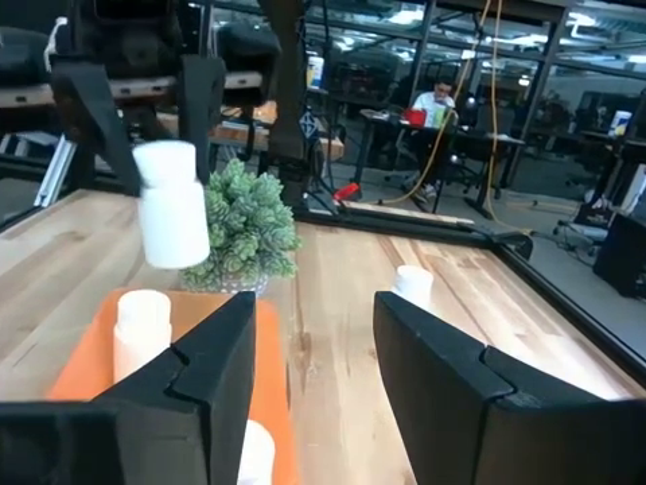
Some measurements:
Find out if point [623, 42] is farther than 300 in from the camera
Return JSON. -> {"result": false}
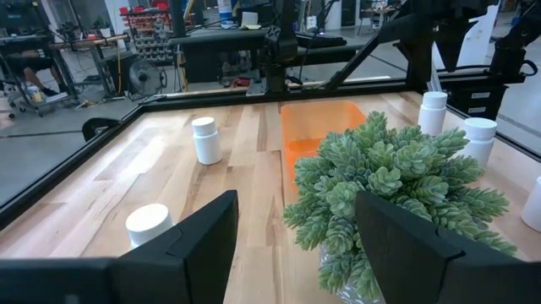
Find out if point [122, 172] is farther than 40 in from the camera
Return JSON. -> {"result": false}
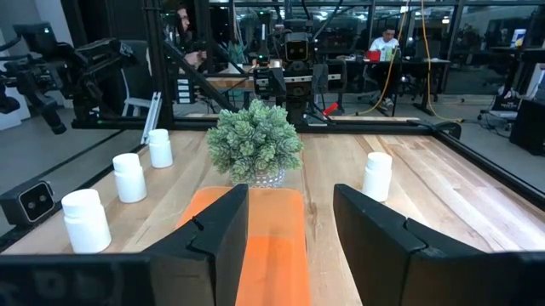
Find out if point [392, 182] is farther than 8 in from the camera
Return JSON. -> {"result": true}
